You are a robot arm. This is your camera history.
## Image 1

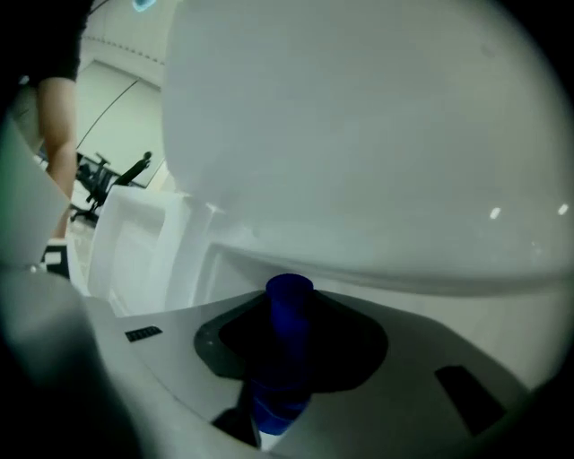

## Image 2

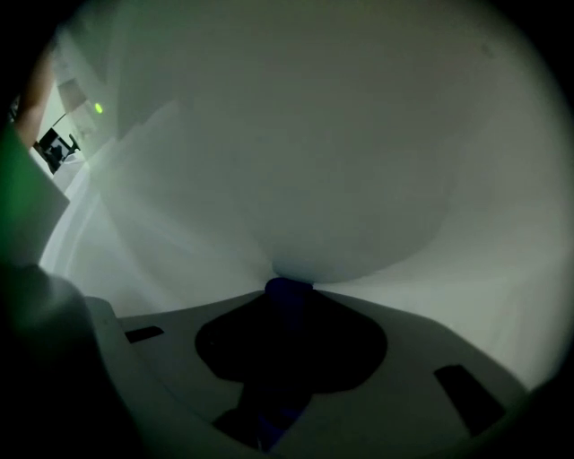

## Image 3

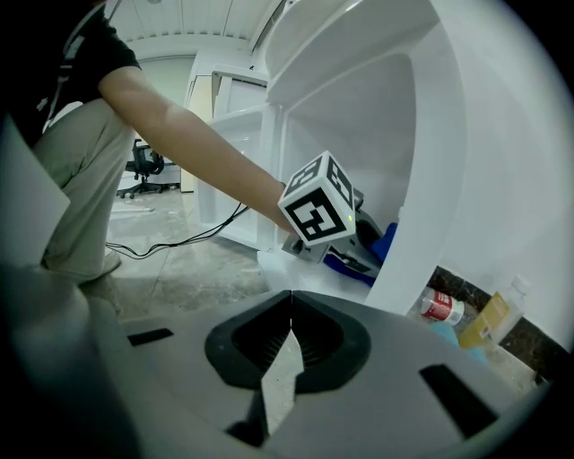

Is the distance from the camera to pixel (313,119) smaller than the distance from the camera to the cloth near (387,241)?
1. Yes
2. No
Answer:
2.
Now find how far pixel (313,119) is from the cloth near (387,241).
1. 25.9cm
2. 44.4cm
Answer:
1.
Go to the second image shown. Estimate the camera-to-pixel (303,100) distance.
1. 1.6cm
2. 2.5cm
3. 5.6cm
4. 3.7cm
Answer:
3.
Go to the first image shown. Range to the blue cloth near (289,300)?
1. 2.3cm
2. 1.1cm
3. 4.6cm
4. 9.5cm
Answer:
4.
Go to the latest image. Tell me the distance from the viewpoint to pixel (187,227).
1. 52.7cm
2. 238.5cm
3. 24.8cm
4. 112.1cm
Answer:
1.
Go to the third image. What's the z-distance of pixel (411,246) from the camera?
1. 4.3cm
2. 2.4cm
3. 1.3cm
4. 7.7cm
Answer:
4.
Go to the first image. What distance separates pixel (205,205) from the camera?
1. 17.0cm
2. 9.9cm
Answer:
2.
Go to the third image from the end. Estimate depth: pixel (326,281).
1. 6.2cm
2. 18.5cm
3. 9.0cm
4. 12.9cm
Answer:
4.
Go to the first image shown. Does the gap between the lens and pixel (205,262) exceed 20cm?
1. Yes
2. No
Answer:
2.
